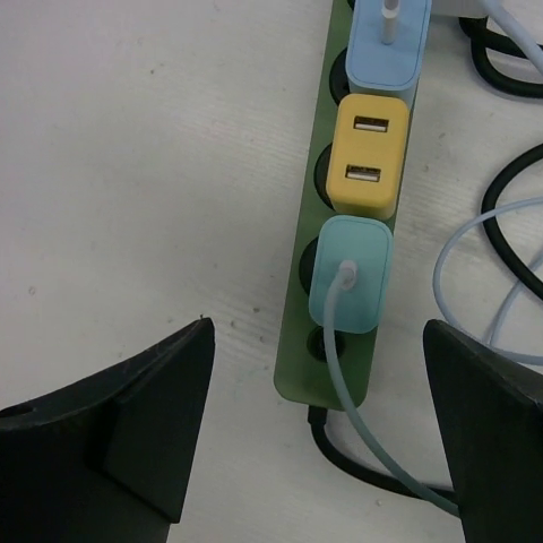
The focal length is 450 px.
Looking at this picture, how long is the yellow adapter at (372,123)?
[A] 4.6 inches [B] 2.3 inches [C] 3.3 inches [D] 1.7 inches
[D]
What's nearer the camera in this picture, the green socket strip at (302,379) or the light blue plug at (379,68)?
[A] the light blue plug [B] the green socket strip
[A]
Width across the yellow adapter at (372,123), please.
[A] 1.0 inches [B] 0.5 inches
[A]
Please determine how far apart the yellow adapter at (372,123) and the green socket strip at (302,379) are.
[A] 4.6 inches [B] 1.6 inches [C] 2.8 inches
[A]
